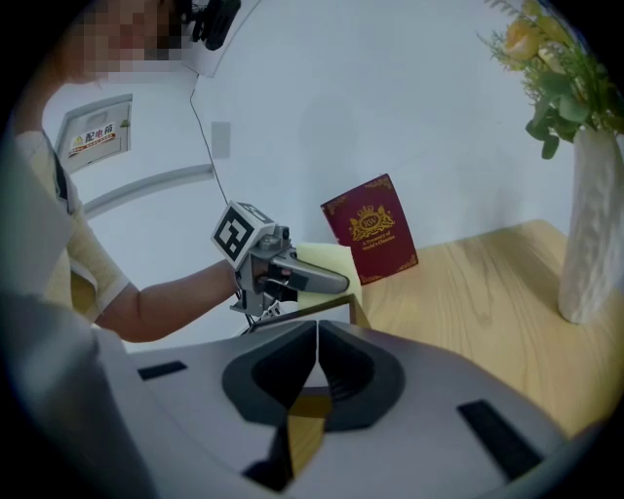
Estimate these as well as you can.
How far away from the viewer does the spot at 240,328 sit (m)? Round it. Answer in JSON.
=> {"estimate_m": 0.61}
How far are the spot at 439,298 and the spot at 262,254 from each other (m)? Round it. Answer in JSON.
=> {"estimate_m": 0.29}
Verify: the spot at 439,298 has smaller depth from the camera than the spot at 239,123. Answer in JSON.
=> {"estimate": true}
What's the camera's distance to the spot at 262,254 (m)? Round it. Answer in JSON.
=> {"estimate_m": 0.17}
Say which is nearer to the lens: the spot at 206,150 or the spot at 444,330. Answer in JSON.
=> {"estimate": "spot at 444,330"}
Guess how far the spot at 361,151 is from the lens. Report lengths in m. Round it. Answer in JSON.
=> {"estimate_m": 0.35}
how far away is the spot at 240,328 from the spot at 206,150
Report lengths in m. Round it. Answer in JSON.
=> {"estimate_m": 0.92}
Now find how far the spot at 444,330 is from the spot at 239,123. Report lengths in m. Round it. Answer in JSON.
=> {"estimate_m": 0.99}
